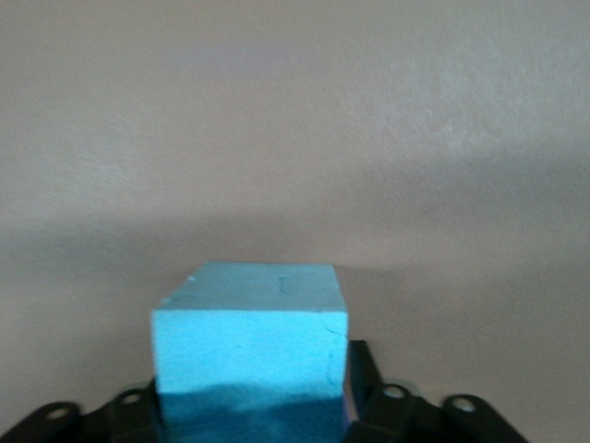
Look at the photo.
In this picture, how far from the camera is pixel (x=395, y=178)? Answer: Roughly 16.0 centimeters
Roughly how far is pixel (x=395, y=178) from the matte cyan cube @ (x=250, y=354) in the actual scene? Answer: Roughly 9.8 centimeters
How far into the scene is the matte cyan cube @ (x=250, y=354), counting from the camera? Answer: Roughly 11.0 centimeters
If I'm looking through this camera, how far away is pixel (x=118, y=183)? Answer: Roughly 16.1 centimeters
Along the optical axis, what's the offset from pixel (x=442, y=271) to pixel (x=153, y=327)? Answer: Roughly -5.8 centimeters
